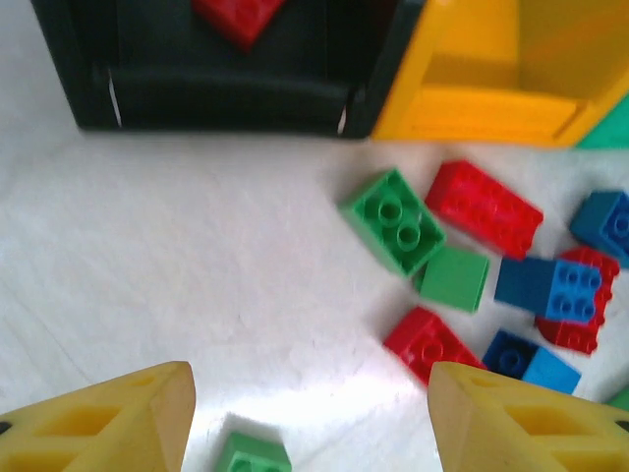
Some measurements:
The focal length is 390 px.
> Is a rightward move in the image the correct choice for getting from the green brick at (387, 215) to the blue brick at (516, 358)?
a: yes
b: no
a
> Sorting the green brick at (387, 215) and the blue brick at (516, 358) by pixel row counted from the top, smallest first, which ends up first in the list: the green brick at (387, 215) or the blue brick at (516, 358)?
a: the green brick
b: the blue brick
a
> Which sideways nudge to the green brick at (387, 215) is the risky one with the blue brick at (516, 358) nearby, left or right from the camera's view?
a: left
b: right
b
